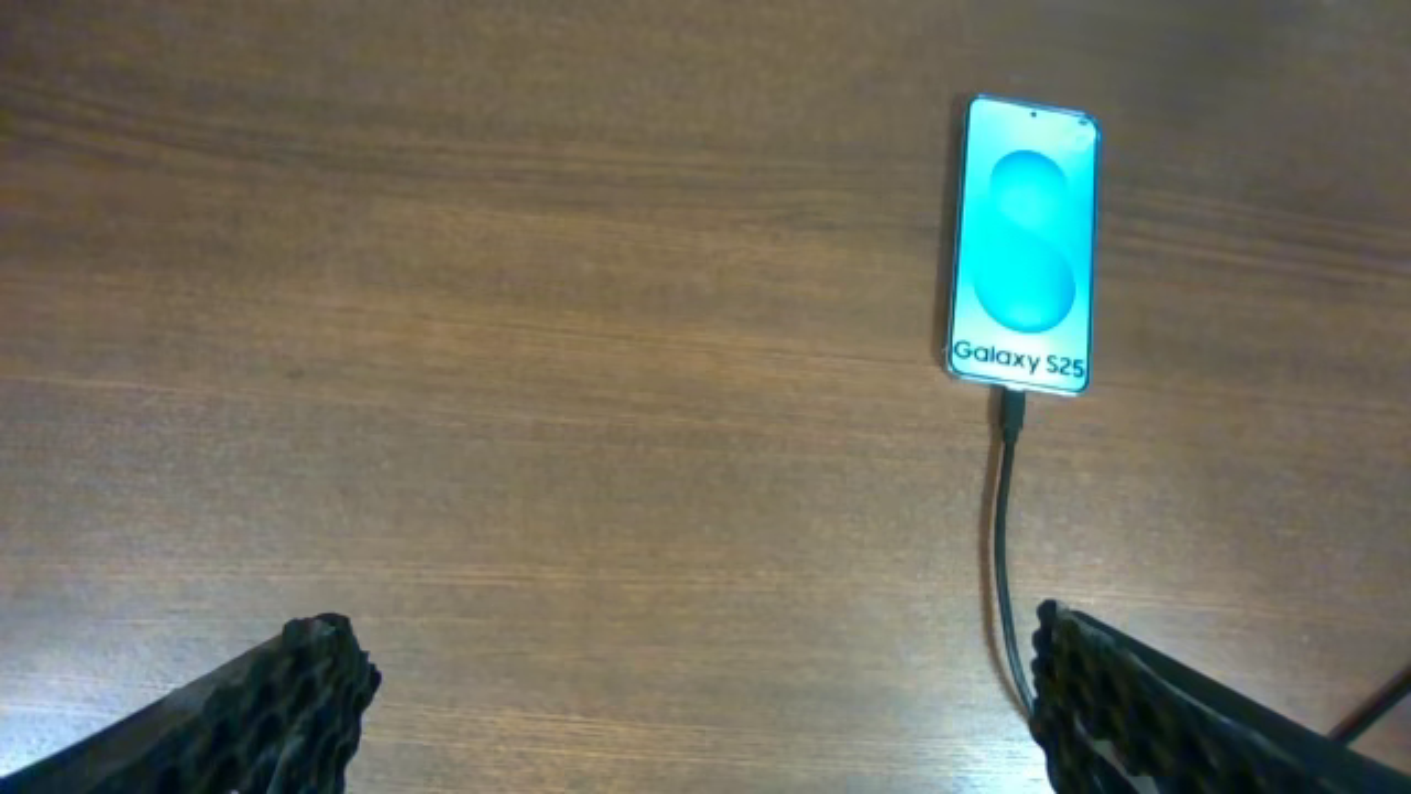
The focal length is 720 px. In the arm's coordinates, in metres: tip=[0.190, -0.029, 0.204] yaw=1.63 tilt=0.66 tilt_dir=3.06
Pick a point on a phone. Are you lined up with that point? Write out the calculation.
Phone: at (1026, 223)
Going straight down, the gripper lands at: (649, 573)
Gap right in the picture ≈ 0.178 m
Gap up in the picture ≈ 0.165 m
Picture right, in the arm's axes = (cos(yaw), sin(yaw)) = (cos(1.63), sin(1.63)) = (-0.059, 0.998)
Picture up, in the arm's axes = (-sin(yaw), cos(yaw)) = (-0.998, -0.059)
Move = gap right × picture right + gap up × picture up = 0.178 × (-0.059, 0.998) + 0.165 × (-0.998, -0.059) = (-0.175, 0.168) m
New position = tip + move = (0.190, -0.029) + (-0.175, 0.168) = (0.015, 0.139) m
Length of the move = √((-0.175)² + 0.168²) = 0.243 m
Lined up (within 0.02 m)? 0.243 ≥ 0.02, so no
